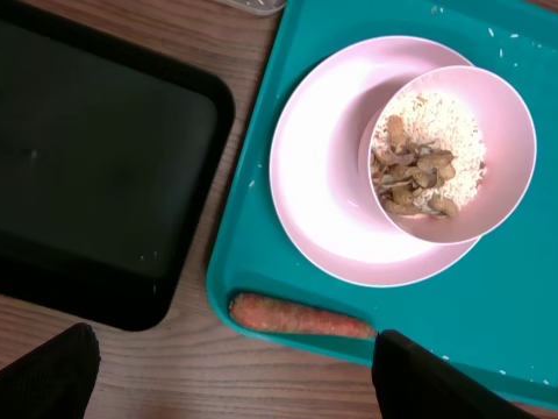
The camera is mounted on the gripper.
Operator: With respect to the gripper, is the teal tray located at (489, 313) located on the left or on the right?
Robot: Right.
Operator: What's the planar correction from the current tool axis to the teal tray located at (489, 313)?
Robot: Right: 22.2 cm / down: 15.3 cm.
